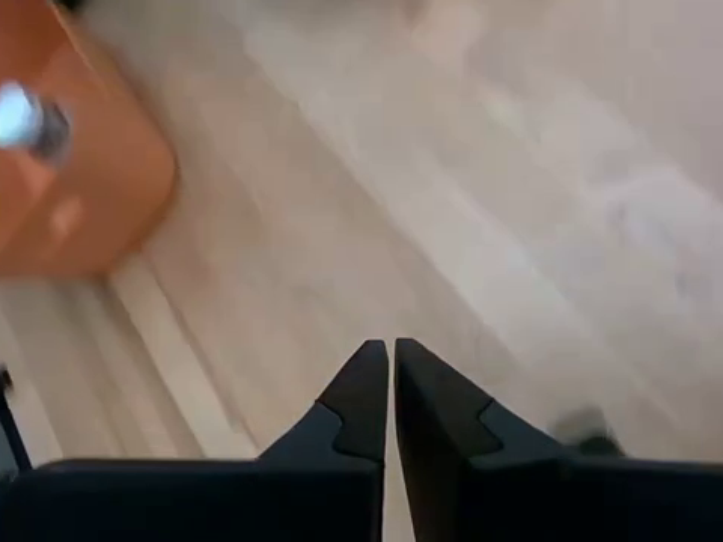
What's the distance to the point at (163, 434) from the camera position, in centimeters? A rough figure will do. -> 40
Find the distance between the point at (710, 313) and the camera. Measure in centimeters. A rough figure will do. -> 27
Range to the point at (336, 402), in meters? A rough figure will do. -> 0.07
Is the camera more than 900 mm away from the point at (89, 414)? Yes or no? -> No
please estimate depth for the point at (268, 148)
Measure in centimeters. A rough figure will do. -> 39
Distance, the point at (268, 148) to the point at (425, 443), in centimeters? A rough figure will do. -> 35
